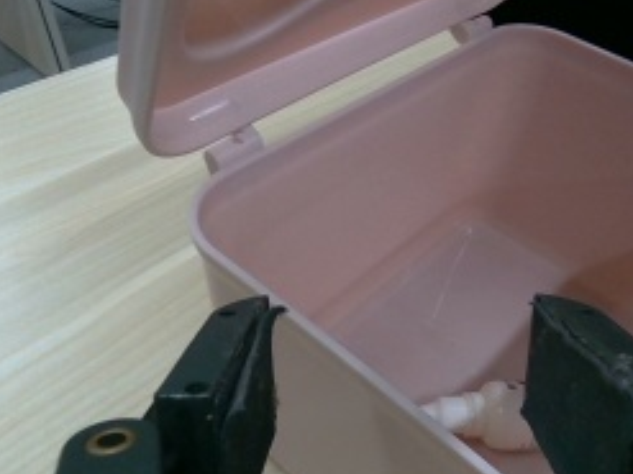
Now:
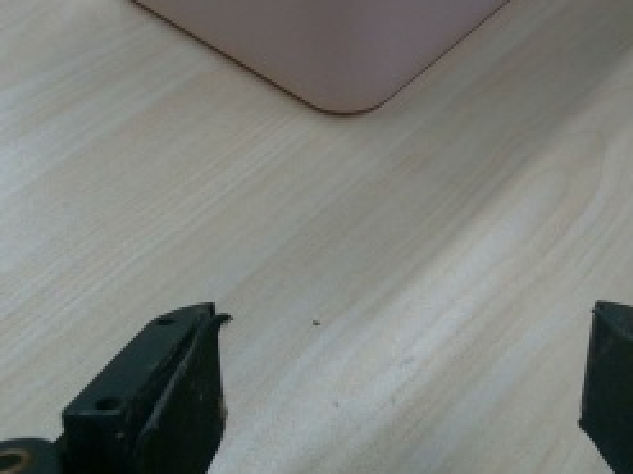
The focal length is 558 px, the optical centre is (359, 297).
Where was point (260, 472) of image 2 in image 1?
out of view
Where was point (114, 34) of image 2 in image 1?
out of view
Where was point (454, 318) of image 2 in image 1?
out of view
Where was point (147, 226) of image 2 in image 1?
out of view
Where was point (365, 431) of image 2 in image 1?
out of view
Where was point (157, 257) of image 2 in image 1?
out of view
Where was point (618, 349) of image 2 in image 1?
on the gripper
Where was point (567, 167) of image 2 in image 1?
out of view
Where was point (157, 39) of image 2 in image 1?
out of view
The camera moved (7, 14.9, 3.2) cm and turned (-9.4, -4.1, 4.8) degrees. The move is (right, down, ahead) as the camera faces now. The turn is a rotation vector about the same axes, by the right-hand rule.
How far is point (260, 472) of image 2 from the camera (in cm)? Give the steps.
In image 1: out of view, so can't triangulate
Depth: about 13.2 cm
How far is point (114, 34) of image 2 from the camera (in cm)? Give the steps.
In image 1: out of view, so can't triangulate
Depth: about 22.4 cm
